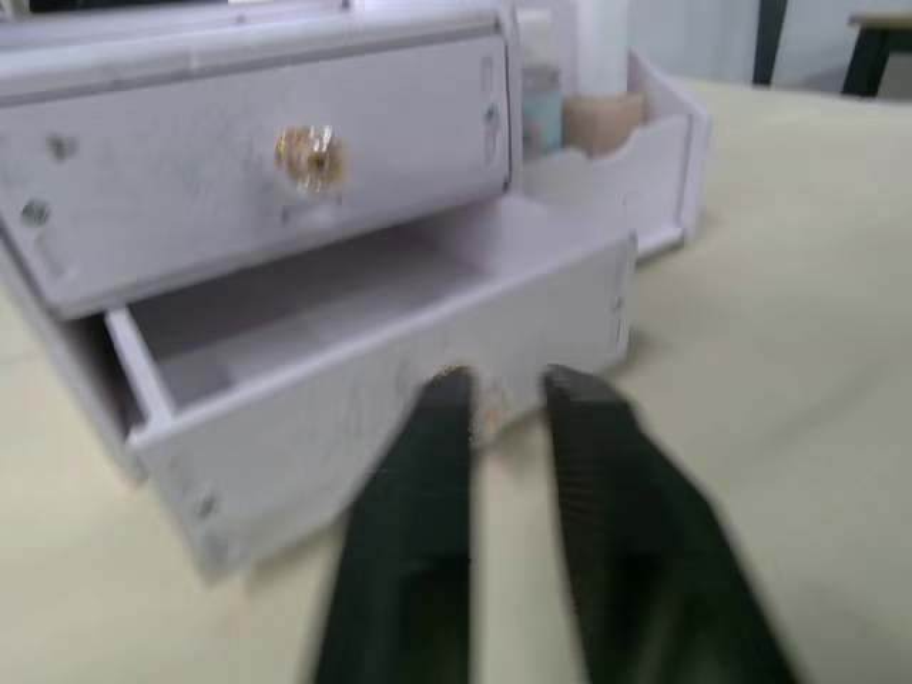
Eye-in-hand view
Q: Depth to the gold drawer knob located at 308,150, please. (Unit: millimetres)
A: About 171 millimetres.
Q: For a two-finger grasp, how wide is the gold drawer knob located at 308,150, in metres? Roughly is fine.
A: 0.02 metres
